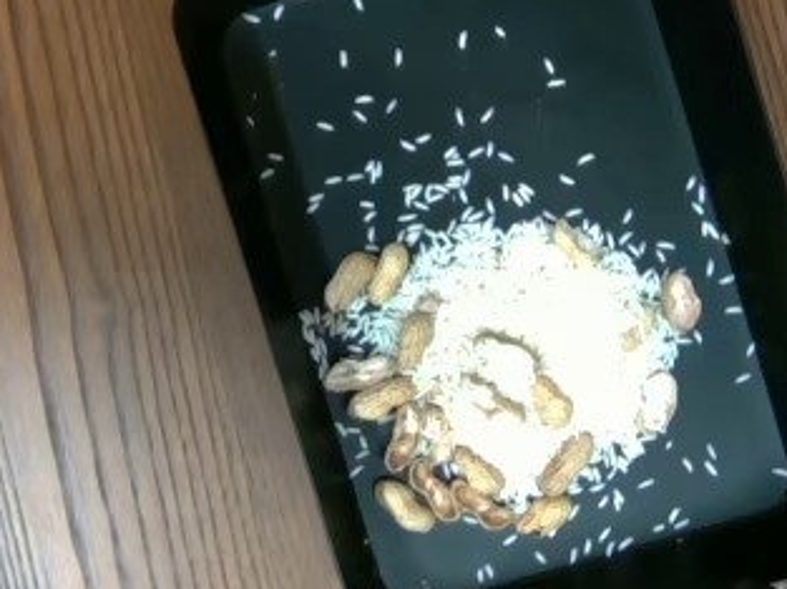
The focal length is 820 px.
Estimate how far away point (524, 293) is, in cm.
31.5
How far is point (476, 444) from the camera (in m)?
0.315
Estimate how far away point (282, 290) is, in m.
0.325
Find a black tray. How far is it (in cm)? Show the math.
Position in the image: (652, 61)
Opposite edges: (270, 330), (781, 177)
Span in the image = sqrt((781 - 270)^2 + (330 - 177)^2) = 533 px
Actual span: about 19.2 cm
Distance = focal length * actual span / span in the image = 820 * 19.2 / 533 = 29.5 cm
